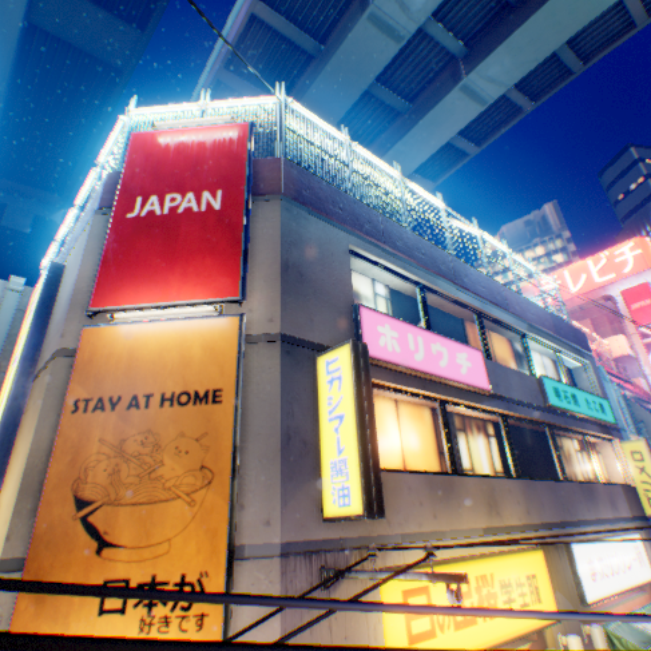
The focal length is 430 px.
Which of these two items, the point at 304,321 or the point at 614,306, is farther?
the point at 614,306

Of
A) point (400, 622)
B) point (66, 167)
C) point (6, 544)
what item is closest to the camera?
point (6, 544)

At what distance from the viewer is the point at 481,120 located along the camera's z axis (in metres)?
22.3

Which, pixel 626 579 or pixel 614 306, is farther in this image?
pixel 614 306

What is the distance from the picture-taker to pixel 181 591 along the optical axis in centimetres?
179

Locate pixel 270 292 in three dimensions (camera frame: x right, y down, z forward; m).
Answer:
(-0.95, -0.61, 7.43)

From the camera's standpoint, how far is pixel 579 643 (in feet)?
31.0

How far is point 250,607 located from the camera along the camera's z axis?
560cm

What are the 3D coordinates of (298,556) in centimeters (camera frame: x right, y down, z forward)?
(-35, 305, 597)

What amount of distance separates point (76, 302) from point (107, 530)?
3.87m

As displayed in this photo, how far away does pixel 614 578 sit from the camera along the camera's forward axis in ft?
40.2

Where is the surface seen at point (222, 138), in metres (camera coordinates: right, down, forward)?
(-2.18, -3.99, 8.79)

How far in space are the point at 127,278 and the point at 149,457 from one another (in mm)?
3128

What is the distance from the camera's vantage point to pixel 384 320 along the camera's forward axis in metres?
8.89

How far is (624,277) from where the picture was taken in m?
47.1

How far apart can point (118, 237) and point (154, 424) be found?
12.1ft

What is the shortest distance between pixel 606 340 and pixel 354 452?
4833 centimetres

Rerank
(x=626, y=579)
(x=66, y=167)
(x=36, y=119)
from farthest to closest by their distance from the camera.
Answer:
(x=66, y=167), (x=36, y=119), (x=626, y=579)

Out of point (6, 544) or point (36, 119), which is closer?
point (6, 544)

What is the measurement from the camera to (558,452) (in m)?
12.8

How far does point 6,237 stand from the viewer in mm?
26942

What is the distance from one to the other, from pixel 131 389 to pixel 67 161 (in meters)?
24.9

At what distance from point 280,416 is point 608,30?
22.8 metres
